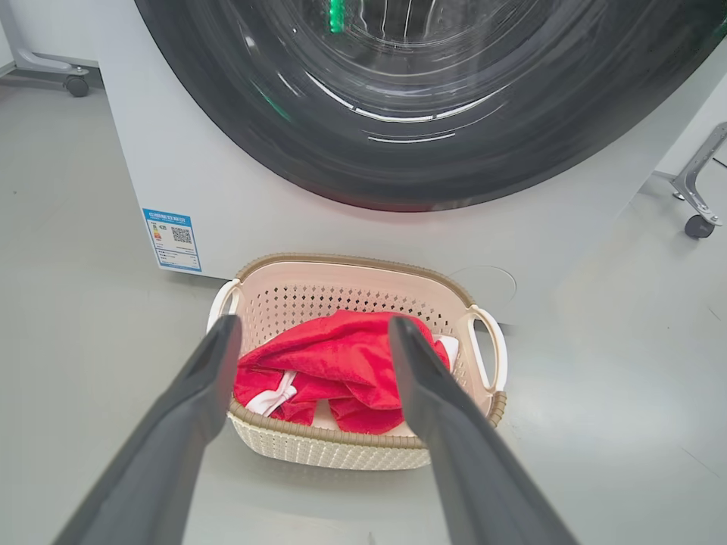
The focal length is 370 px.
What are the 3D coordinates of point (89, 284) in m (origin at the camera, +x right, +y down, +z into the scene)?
(-0.424, 0.017, 0.530)

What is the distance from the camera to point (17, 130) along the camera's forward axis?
2.630 ft

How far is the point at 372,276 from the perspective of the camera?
473 mm

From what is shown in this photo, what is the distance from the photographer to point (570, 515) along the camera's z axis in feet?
1.407

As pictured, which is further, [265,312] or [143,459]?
[265,312]

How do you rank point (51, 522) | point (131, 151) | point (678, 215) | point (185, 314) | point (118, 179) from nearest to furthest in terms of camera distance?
point (51, 522) < point (131, 151) < point (185, 314) < point (118, 179) < point (678, 215)

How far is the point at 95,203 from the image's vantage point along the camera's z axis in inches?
26.20

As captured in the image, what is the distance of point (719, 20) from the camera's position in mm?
284

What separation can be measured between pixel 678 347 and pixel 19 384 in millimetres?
1012

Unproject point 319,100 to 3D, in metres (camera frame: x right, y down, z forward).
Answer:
(-0.042, -0.164, 0.359)

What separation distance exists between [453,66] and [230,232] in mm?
320

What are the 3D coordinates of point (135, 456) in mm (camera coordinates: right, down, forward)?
(-39, 31, 58)

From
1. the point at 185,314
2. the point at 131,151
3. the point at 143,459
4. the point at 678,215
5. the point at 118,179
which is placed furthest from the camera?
the point at 678,215

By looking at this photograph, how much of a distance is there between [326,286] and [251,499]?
258mm

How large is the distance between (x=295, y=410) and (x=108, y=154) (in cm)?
76.3

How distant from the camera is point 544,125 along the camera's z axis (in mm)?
348

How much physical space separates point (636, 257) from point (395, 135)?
30.01 inches

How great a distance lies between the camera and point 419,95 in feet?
1.251

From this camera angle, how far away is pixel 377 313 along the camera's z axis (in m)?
0.451

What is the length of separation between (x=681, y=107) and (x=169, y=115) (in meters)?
0.496

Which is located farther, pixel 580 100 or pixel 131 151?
pixel 131 151

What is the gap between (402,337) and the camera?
0.092 m

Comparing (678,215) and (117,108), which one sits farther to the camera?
(678,215)
